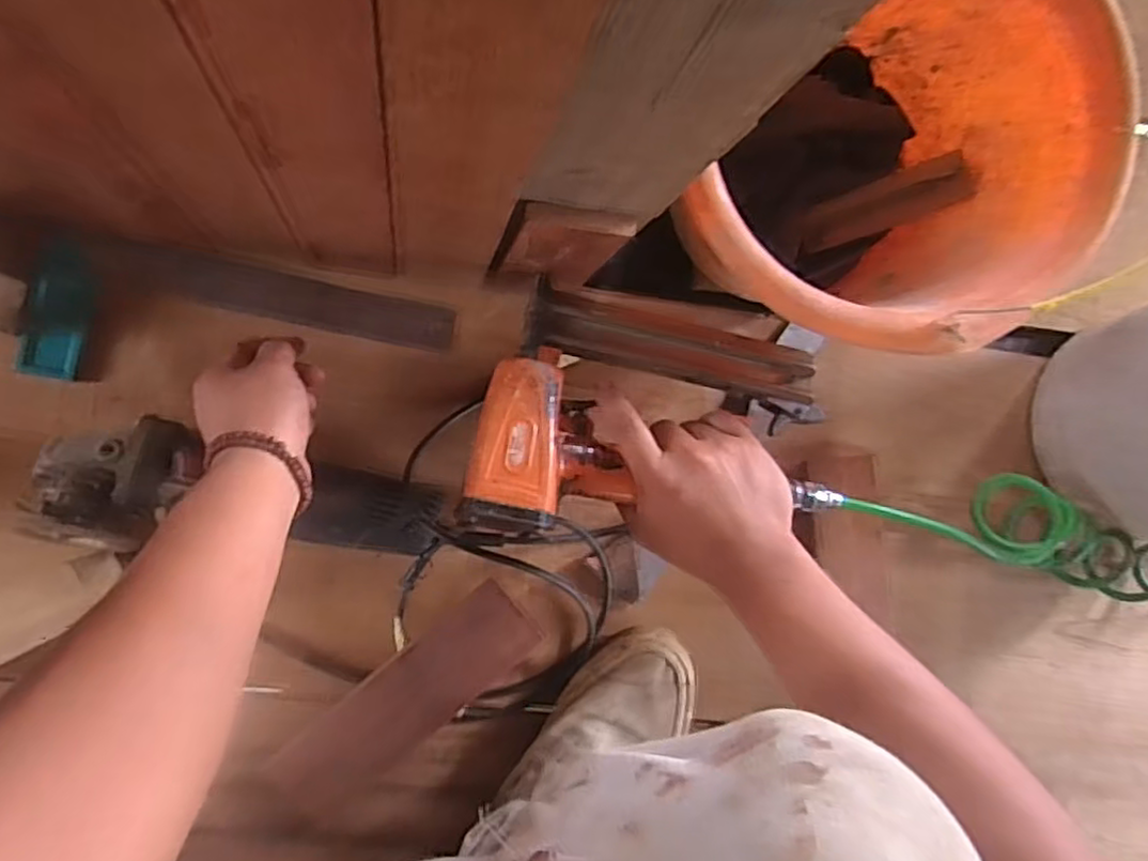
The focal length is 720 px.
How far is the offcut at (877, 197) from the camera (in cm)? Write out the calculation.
Edge pixels: (801, 236), (972, 169)
True size ≈ 14.4 cm
Apparent size = √((972 - 801)² + (236 - 169)²) = 184 px
Distance = focal length × true size / apparent size = 720 × 14.4 / 184 = 56.3 cm
